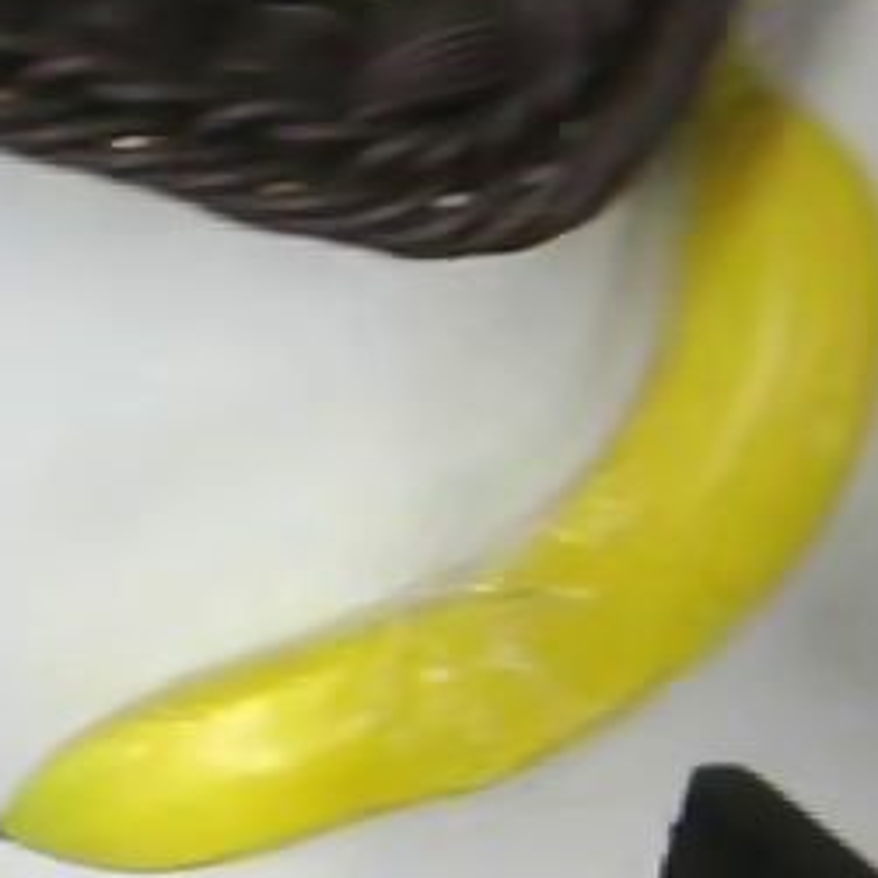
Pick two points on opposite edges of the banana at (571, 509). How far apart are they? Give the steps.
True size ≈ 14.5 cm
Endpoints: (234, 855), (876, 197)
Apparent size = √((876 - 234)² + (855 - 197)²) = 919 px
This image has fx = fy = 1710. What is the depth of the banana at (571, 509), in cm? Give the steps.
Depth = focal length × true size / apparent size = 1710 × 14.5 / 919 = 27.0 cm
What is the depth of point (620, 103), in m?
0.204
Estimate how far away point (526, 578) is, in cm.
27.1
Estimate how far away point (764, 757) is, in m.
0.291
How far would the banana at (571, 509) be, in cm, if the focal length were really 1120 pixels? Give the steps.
Depth = focal length × true size / apparent size = 1120 × 14.5 / 919 = 17.7 cm
